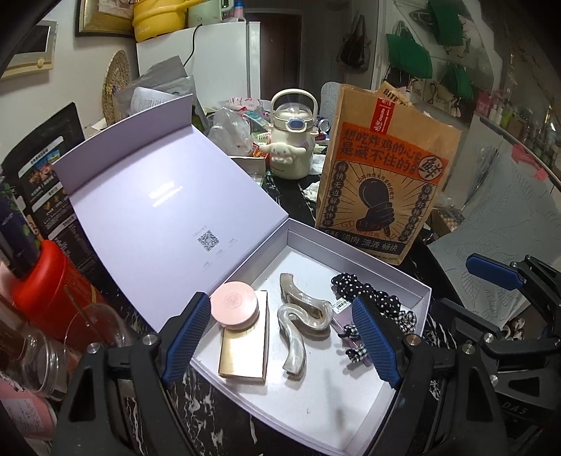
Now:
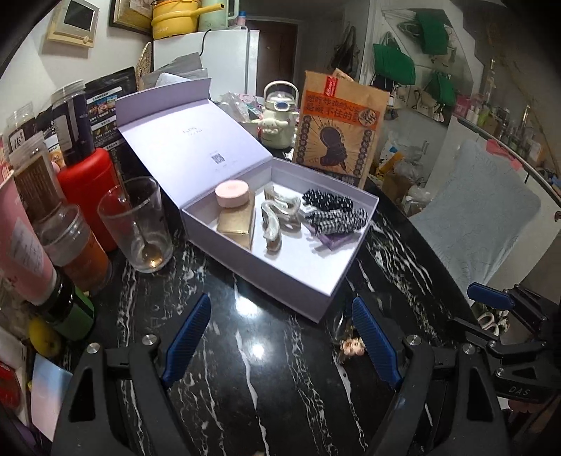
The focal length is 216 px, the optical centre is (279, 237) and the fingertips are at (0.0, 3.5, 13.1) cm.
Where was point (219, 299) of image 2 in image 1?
[234, 438]
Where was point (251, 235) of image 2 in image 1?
[266, 358]
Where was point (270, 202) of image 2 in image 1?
[289, 309]
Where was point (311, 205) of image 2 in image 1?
[344, 299]
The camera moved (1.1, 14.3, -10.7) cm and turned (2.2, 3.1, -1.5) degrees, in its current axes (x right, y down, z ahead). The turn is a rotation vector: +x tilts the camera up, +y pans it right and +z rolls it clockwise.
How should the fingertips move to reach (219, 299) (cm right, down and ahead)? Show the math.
Same point in image 1: (234, 438)
Lens distortion: too large to triangulate
Depth by eye ~ 24.7 cm
Right of the camera ~ -7.3 cm
Down from the camera ~ 7.5 cm
From the fingertips = (right, down, depth) - fingertips = (-7.3, 7.5, 24.7) - (0.0, 3.5, 13.1) = (-7.3, 4.0, 11.6) cm
If I closed now, would that point be between the fingertips? no
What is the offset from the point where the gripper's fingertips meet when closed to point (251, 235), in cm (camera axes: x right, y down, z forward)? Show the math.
Same point in image 1: (266, 358)
Lens distortion: too large to triangulate
Depth by eye ~ 30.7 cm
Right of the camera = (x - centre x) * depth / focal length = (251 - 279) * 30.7 / 216 = -4.0 cm
Down from the camera = (y - centre y) * depth / focal length = (235 - 237) * 30.7 / 216 = -0.3 cm
From the fingertips = (right, down, depth) - fingertips = (-4.0, -0.3, 30.7) - (0.0, 3.5, 13.1) = (-4.0, -3.8, 17.6) cm
If I closed now, would that point be between the fingertips? no
